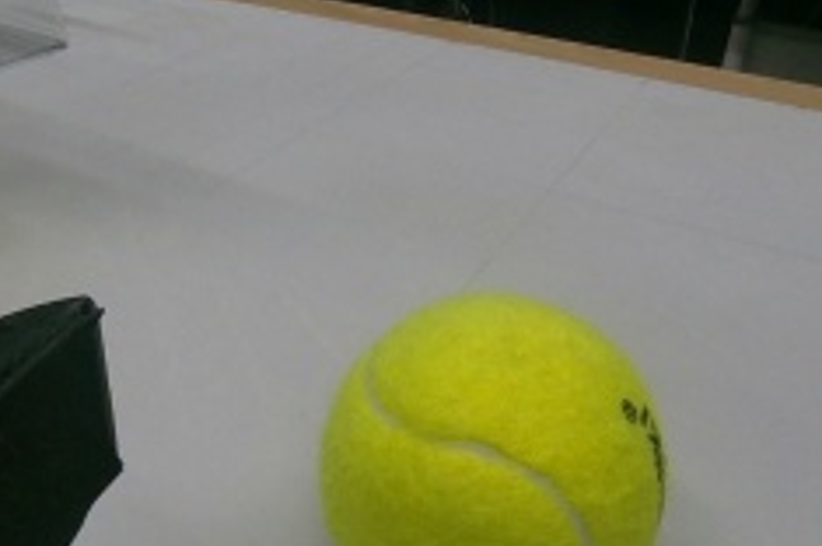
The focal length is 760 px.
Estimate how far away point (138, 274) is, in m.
0.255
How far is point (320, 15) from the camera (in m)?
0.526
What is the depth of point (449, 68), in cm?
42.3
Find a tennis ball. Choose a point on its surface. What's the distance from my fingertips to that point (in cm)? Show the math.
Where the fingertips would meet: pixel (478, 345), depth ≈ 11.2 cm
Tennis ball: pixel (494, 474), depth ≈ 11.7 cm
Forward = object depth - fingertip depth = 11.7 - 11.2 = 0.5 cm
Right of the fingertips ≈ 0.3 cm
Down from the fingertips ≈ 2.0 cm
Straight-line distance = √(forward² + right² + down²) = √(0.5² + 0.3² + 2.0²) = 2.1 cm
